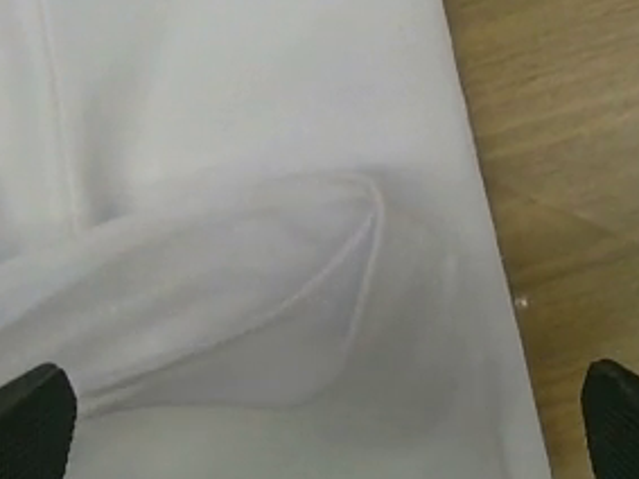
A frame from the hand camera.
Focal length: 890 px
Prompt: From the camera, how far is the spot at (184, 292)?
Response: 0.208 m

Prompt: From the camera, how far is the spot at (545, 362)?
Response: 0.196 m

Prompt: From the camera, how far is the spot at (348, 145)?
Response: 0.201 m

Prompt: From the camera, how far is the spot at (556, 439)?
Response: 0.197 m

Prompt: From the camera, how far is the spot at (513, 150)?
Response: 0.195 m

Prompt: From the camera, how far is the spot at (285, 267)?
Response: 0.204 m

